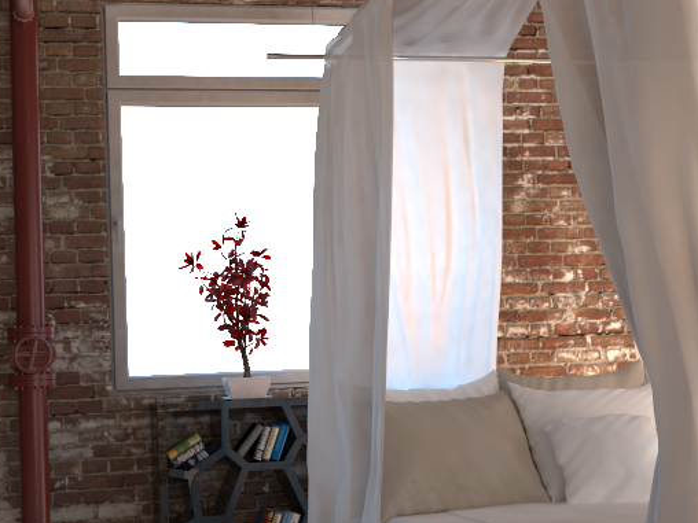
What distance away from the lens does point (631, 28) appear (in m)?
2.28

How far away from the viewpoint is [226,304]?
5270 millimetres

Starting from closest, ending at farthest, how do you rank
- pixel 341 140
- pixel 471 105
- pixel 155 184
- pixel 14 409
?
pixel 341 140 → pixel 471 105 → pixel 14 409 → pixel 155 184

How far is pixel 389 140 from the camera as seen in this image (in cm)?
358

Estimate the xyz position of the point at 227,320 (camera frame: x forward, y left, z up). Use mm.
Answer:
(5291, 532, -260)

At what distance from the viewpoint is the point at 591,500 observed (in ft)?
13.0

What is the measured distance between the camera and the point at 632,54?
2277 mm

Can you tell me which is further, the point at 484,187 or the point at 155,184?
the point at 155,184

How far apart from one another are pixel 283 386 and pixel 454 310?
148cm

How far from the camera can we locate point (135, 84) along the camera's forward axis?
5.54 m

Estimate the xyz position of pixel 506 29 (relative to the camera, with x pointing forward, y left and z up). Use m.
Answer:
(4.45, -0.56, 0.84)

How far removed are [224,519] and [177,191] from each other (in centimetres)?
152

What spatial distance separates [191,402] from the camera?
201 inches

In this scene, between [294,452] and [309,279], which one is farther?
[309,279]

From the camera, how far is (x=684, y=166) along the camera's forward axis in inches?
85.8

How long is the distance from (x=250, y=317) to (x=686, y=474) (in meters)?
3.21

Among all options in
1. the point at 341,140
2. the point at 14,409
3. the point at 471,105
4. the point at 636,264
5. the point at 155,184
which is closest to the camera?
the point at 636,264

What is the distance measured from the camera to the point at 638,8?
7.41 ft

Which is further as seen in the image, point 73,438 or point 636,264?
point 73,438

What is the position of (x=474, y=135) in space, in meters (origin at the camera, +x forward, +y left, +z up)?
(4.48, -0.46, 0.46)

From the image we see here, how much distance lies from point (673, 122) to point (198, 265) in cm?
351

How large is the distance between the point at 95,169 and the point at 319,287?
65.4 inches

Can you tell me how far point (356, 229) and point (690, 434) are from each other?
187 cm
